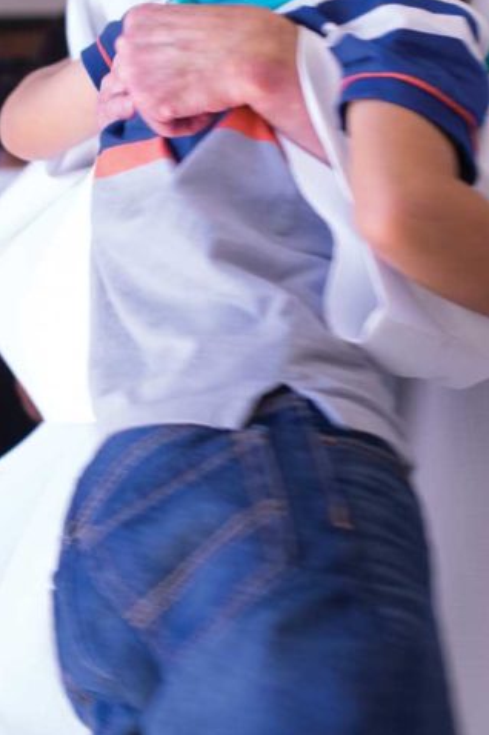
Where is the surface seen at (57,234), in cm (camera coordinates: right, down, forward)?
(-17, -12, 180)

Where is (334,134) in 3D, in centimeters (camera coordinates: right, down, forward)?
(6, -15, 127)

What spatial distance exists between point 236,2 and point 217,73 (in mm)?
105

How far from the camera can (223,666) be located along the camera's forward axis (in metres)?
1.19

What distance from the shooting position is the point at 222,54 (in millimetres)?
1314

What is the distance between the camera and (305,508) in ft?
3.97

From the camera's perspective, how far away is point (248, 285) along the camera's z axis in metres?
1.30

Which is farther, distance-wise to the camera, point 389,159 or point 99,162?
point 99,162

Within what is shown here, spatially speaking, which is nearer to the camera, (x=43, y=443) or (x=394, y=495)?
(x=394, y=495)

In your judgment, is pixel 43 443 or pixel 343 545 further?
pixel 43 443

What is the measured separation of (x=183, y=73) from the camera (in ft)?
4.42

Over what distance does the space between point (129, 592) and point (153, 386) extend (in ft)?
0.45

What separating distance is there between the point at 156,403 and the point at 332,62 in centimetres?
25

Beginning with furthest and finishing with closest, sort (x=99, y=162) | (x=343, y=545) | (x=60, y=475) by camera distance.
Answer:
(x=60, y=475) → (x=99, y=162) → (x=343, y=545)

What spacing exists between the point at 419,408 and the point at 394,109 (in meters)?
0.40

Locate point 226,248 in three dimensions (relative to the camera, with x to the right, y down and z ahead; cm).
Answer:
(-1, -8, 131)

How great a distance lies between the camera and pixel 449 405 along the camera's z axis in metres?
1.59

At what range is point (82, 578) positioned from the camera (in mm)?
1307

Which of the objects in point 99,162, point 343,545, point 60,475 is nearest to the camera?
point 343,545

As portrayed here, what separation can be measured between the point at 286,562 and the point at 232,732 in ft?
0.34

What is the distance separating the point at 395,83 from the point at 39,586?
2.18 feet

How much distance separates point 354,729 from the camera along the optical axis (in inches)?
45.5

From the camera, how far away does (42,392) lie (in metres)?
1.81
